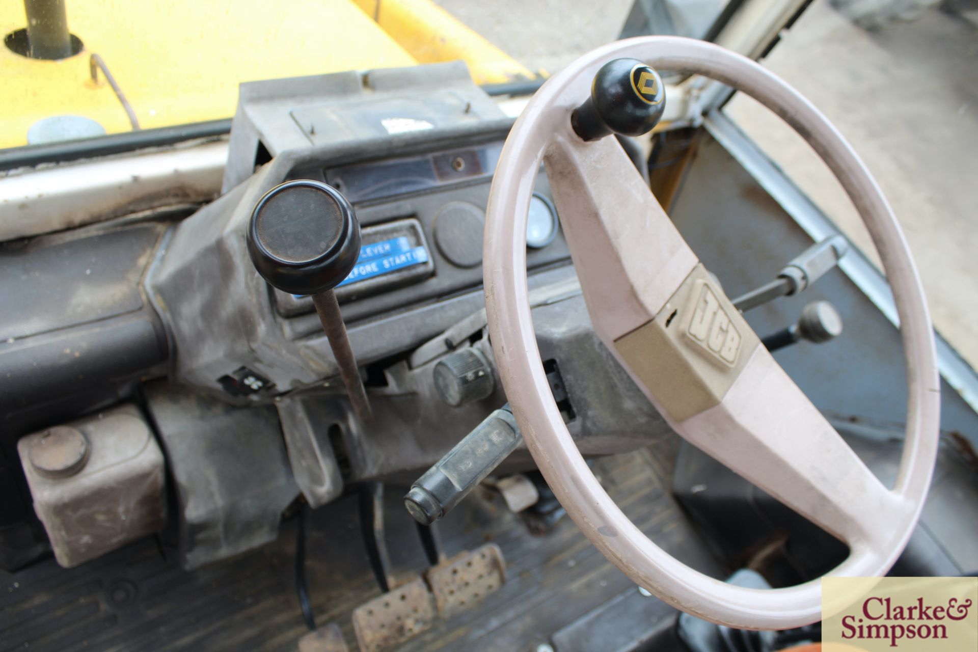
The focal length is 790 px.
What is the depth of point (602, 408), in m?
0.566
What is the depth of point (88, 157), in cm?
72.5
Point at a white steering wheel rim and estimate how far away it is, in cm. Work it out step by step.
Location: (537, 388)
Edges: (596, 51), (791, 623)
Apparent size = √((791 − 596)² + (623 − 51)²) = 604 px
True size ≈ 35.5 cm
Depth = focal length × true size ÷ apparent size = 790 × 35.5 ÷ 604 = 46.4 cm
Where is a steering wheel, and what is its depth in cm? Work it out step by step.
Location: (698, 339)
Edges: (551, 80), (816, 618)
Apparent size = √((816 − 551)² + (618 − 80)²) = 600 px
True size ≈ 41.2 cm
Depth = focal length × true size ÷ apparent size = 790 × 41.2 ÷ 600 = 54.2 cm
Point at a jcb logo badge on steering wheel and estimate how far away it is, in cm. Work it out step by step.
Location: (714, 327)
Edges: (700, 281), (730, 365)
Apparent size = √((730 − 700)² + (365 − 281)²) = 89 px
True size ≈ 6.3 cm
Depth = focal length × true size ÷ apparent size = 790 × 6.3 ÷ 89 = 55.9 cm
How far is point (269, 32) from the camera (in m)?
0.826
